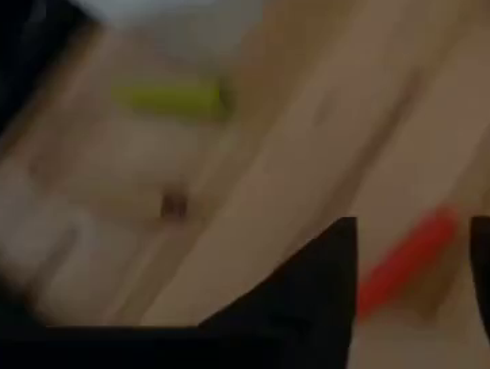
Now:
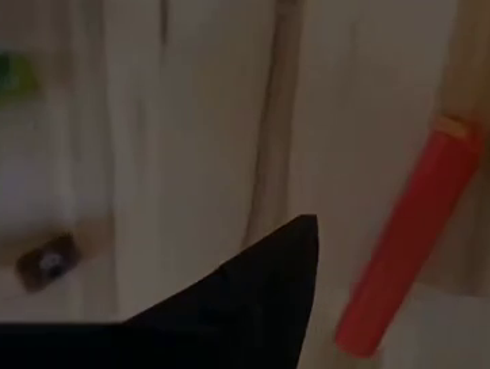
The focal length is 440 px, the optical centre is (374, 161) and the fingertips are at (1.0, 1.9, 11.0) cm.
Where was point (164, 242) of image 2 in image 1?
[246, 223]
